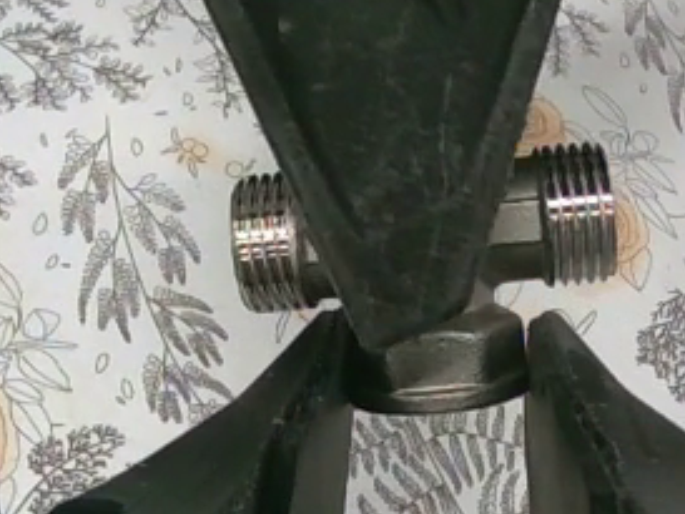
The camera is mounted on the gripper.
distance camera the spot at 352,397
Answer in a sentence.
It's roughly 135 mm from the lens.
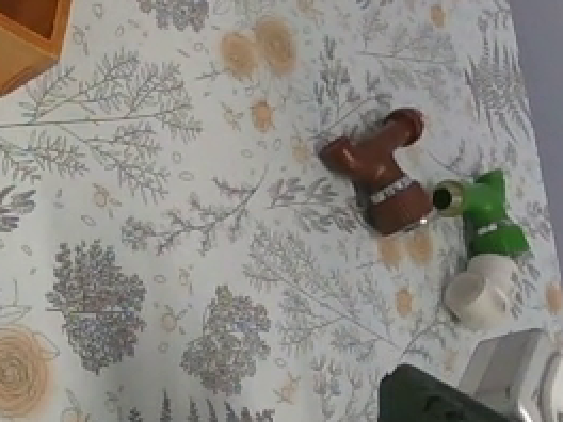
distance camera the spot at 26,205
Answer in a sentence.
It's roughly 365 mm from the lens.
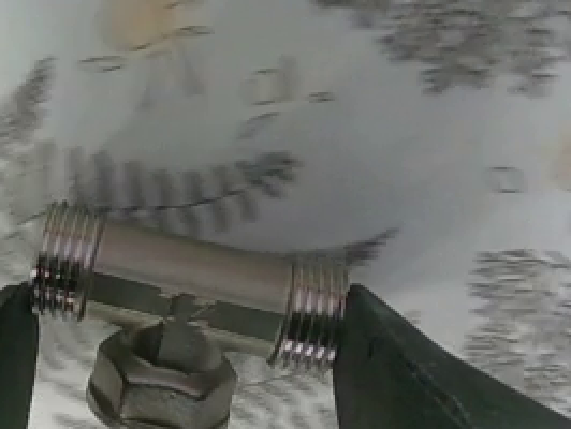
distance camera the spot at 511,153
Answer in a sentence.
It's roughly 148 mm from the lens.
